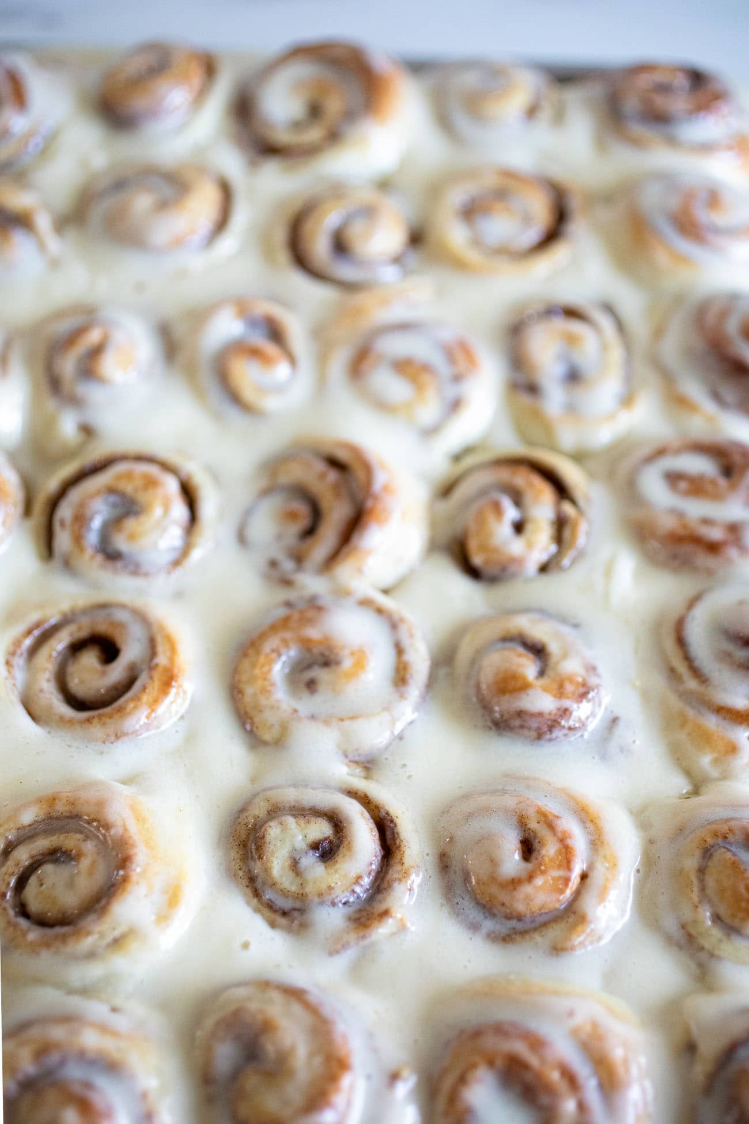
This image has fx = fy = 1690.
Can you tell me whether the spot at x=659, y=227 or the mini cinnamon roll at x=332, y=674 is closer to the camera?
mini cinnamon roll at x=332, y=674

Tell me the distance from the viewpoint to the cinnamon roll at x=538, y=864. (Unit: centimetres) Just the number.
42.2

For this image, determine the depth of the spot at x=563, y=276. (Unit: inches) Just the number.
21.7

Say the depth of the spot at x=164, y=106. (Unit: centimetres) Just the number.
58.0

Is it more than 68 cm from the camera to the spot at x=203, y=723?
no

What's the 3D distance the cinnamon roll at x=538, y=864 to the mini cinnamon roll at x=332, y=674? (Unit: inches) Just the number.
3.0

